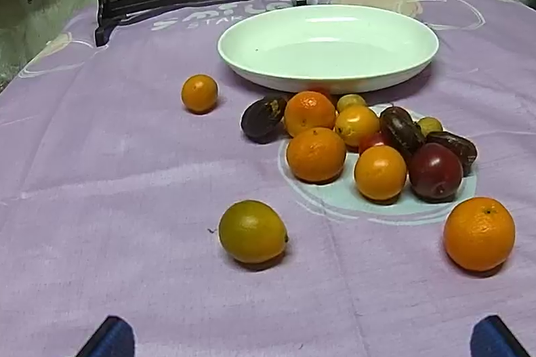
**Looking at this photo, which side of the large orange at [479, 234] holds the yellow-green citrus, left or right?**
left

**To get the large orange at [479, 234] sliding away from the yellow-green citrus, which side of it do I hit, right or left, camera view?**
left

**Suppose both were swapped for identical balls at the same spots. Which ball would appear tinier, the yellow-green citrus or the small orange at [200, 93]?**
the small orange

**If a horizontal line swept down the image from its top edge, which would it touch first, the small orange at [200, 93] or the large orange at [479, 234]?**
the small orange

